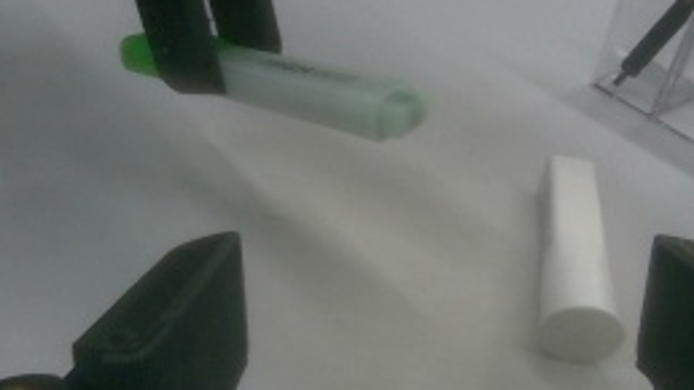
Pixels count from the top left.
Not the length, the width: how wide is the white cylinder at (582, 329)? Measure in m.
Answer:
around 0.021 metres
